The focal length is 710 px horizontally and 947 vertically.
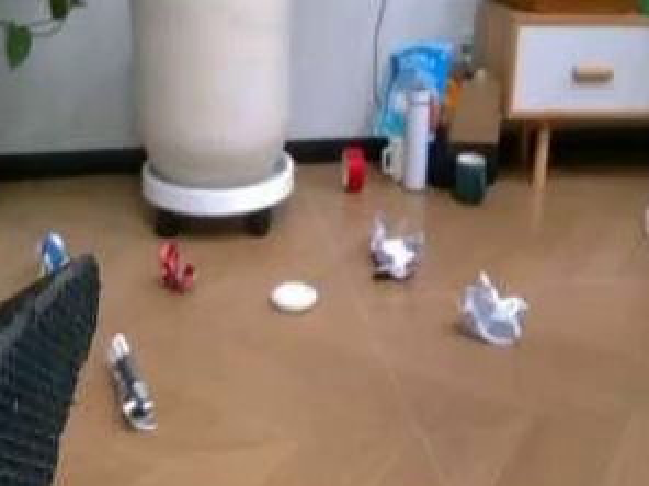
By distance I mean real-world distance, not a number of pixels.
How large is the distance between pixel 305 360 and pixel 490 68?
115.8 cm

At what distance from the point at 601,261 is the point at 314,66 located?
974 mm

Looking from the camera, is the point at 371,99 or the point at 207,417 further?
the point at 371,99

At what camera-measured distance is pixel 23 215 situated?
6.145ft

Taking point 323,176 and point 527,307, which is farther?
point 323,176

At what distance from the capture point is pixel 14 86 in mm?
2045

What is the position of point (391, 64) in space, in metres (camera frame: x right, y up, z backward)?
(0.208, 0.420, -2.227)

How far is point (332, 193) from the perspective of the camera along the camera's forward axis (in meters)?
2.042

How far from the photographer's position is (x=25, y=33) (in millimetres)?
1591

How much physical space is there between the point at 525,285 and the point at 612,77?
2.457ft

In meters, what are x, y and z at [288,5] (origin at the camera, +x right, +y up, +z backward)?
(-0.089, 0.431, -1.719)

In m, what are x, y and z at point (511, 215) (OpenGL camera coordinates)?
(0.514, 0.056, -1.941)

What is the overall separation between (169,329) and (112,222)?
1.790 ft

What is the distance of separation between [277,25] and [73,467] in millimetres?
936

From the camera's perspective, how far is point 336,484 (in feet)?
3.366

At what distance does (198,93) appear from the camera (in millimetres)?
1622

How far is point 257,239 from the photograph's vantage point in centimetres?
177.0

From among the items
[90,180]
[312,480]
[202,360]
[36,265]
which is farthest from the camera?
[90,180]

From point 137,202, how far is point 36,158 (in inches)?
14.82

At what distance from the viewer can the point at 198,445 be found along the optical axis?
109.5 cm

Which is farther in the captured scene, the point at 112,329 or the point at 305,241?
the point at 305,241

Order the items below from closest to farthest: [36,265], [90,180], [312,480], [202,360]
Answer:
1. [312,480]
2. [202,360]
3. [36,265]
4. [90,180]

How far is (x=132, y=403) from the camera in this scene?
3.693ft
